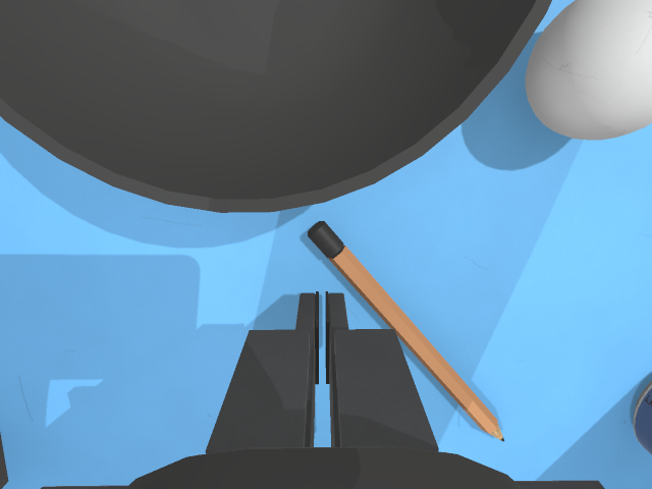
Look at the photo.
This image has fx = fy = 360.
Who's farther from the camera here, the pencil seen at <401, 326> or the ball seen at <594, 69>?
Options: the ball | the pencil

the pencil

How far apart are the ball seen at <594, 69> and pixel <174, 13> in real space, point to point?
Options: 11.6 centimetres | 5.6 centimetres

11.6 centimetres

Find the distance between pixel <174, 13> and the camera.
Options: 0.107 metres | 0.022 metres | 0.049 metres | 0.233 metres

0.107 metres

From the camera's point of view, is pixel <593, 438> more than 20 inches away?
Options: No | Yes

No

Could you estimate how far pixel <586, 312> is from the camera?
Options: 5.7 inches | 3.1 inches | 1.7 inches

5.7 inches

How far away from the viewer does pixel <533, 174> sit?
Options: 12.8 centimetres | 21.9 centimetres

12.8 centimetres

